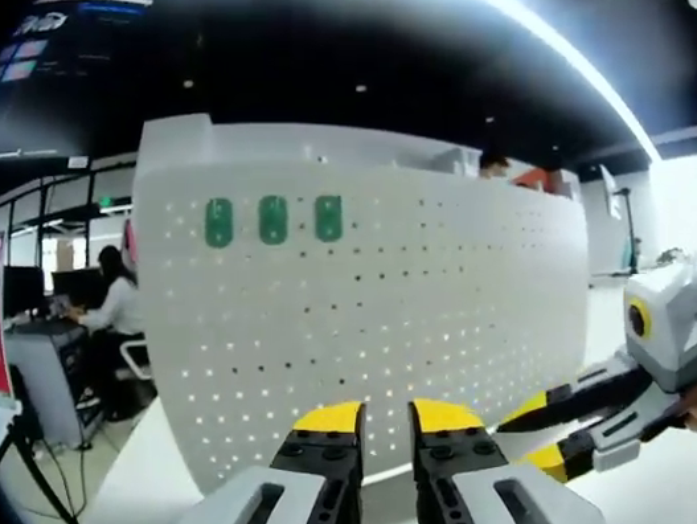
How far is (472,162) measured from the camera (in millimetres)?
2766

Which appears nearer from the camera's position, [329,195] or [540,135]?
[329,195]

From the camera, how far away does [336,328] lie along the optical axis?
26.6 cm

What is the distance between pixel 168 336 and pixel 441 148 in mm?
3641

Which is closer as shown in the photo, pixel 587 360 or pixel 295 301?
pixel 295 301

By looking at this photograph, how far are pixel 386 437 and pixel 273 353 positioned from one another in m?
0.17

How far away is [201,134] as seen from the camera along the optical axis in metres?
2.38

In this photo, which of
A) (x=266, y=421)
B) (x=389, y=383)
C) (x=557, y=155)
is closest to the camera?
(x=266, y=421)

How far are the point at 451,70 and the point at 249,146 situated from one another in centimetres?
211.4

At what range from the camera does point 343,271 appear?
0.27 m

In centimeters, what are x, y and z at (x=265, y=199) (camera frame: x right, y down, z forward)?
(-7.8, -5.8, 24.9)

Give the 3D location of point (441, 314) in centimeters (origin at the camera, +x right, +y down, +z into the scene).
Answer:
(10.4, 5.9, 30.3)

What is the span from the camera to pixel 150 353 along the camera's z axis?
211 millimetres

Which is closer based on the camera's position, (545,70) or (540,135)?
(545,70)

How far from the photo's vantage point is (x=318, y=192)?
0.26 meters

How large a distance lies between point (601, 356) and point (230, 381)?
0.77 meters

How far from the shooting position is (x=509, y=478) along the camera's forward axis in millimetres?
42

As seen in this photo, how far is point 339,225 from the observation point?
0.27 m

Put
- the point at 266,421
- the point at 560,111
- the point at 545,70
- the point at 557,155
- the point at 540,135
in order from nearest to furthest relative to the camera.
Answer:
the point at 266,421 → the point at 545,70 → the point at 560,111 → the point at 540,135 → the point at 557,155

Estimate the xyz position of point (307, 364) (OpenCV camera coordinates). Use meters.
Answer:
(-0.041, 0.098, 0.257)

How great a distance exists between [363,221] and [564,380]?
1.640ft

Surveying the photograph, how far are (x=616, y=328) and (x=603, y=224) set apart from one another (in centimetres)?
449.6

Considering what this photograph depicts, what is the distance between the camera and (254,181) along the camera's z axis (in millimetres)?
245
